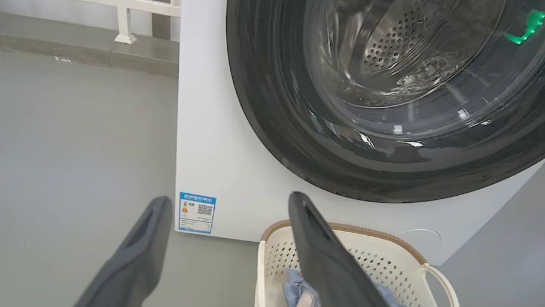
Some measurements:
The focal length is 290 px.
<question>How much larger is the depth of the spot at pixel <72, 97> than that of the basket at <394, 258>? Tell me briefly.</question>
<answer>Around 28.7 cm deeper.</answer>
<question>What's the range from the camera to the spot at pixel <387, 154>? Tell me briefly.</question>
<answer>43.4 cm, roughly.</answer>
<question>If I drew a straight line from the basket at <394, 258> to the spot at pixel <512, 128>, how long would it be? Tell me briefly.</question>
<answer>Approximately 26.9 cm.</answer>
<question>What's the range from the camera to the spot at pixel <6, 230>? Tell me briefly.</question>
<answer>Close to 47.8 cm.</answer>
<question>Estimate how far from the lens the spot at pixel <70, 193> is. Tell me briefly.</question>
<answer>Roughly 57.4 cm from the viewpoint.</answer>
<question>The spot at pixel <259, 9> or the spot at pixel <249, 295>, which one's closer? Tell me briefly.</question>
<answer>The spot at pixel <259, 9>, it seems.</answer>
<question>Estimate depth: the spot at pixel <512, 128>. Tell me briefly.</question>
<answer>Approximately 40.9 cm.</answer>
